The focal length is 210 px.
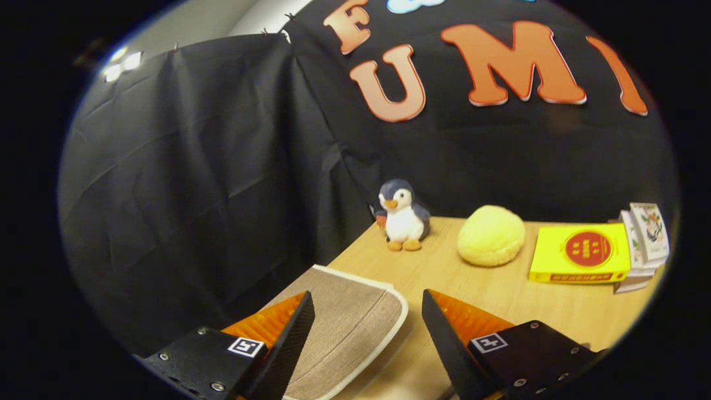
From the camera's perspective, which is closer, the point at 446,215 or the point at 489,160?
the point at 489,160

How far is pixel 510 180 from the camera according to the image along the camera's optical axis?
55.0cm

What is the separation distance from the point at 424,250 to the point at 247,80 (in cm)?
117.3

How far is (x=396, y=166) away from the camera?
89.1 cm

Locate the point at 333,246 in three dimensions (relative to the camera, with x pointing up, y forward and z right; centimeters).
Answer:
(-27.2, 106.5, -11.4)

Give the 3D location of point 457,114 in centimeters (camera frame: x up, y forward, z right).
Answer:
(32.2, 58.8, 32.5)

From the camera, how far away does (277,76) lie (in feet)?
2.887

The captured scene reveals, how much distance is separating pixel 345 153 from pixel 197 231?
0.798 m

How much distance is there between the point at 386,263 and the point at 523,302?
15.78 inches

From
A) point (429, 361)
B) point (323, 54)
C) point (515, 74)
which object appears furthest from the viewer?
point (323, 54)

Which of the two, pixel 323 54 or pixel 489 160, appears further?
pixel 323 54

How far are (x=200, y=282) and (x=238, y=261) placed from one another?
20.7 cm

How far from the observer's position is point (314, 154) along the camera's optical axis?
1007mm

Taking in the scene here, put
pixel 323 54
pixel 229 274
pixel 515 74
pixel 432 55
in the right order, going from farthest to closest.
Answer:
pixel 323 54 > pixel 229 274 > pixel 432 55 > pixel 515 74

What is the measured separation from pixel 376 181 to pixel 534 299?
879mm

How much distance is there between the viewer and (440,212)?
32.37 inches

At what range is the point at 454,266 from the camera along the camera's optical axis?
468mm

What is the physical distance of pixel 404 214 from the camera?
61.6cm

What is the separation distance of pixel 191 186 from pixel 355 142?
762mm

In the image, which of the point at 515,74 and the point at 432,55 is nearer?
the point at 515,74

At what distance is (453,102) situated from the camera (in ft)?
1.885

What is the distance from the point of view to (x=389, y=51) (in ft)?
1.998

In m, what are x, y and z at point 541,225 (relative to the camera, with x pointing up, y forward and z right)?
(-0.073, 0.414, 0.499)
